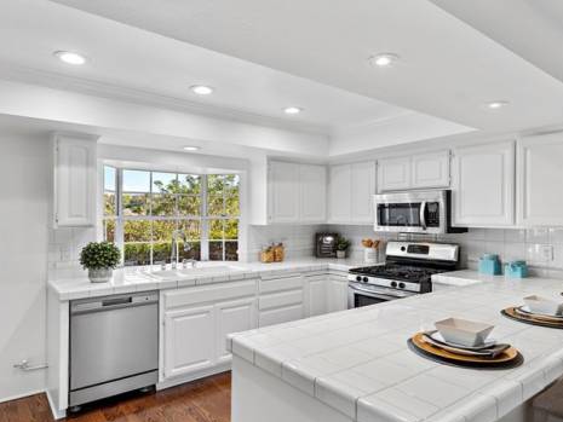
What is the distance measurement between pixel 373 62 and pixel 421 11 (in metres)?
0.44

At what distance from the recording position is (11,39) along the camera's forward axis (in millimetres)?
2107

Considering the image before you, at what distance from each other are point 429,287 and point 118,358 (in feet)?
8.03

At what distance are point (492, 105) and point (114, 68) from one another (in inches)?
85.8

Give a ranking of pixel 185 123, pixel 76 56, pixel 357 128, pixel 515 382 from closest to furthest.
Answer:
pixel 515 382
pixel 76 56
pixel 185 123
pixel 357 128

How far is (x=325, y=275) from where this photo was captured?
14.0 ft

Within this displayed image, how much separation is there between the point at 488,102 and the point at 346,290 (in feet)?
7.42

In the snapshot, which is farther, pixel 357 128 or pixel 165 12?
pixel 357 128

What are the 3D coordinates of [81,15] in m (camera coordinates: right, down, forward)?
(-0.89, -0.87, 1.89)

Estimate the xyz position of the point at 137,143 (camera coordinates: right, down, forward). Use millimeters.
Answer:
(-1176, -548, 3439)

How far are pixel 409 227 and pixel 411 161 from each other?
2.02 feet

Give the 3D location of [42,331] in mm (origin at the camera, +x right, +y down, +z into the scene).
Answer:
(-1825, 930, 3172)

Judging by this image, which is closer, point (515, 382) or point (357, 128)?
point (515, 382)

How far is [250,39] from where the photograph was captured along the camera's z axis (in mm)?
1558

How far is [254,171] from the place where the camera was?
4.36 m

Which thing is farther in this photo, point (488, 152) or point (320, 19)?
point (488, 152)

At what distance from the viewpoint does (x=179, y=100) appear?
3113 mm

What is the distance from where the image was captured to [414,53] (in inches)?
65.8

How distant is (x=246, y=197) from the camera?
4425mm

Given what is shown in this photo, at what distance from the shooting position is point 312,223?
4.55 meters

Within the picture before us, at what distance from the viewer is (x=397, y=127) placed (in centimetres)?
358

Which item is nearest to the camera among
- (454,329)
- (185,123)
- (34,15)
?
(454,329)

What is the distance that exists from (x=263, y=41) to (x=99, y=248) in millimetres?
2170
